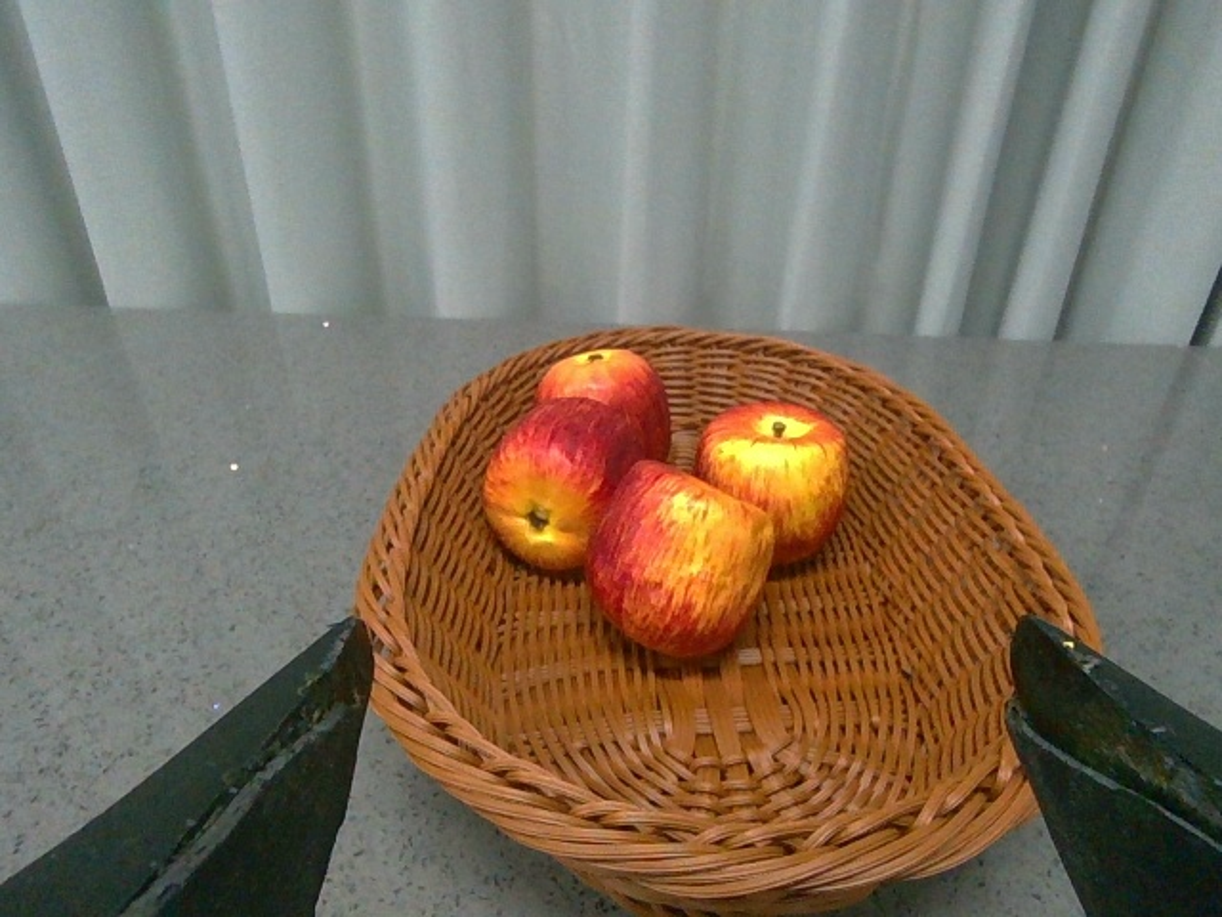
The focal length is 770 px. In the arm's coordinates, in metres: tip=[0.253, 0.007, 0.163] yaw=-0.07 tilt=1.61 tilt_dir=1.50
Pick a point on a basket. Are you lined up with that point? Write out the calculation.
Basket: at (478, 686)
Where the gripper would land if lowered straight down: below the picture
Gap right in the picture ≈ -0.051 m
Gap up in the picture ≈ 0.118 m
Picture right, in the arm's axes = (cos(yaw), sin(yaw)) = (cos(-0.07), sin(-0.07)) = (0.998, -0.070)
Picture up, in the arm's axes = (-sin(yaw), cos(yaw)) = (0.070, 0.998)
Move = gap right × picture right + gap up × picture up = -0.051 × (0.998, -0.070) + 0.118 × (0.070, 0.998) = (-0.043, 0.121) m
Goal = tip + move = (0.253, 0.007) + (-0.043, 0.121) = (0.210, 0.128) m
Length of the move = √((-0.043)² + 0.121²) = 0.128 m
Lined up (within 0.02 m)? 0.128 ≥ 0.02, so no
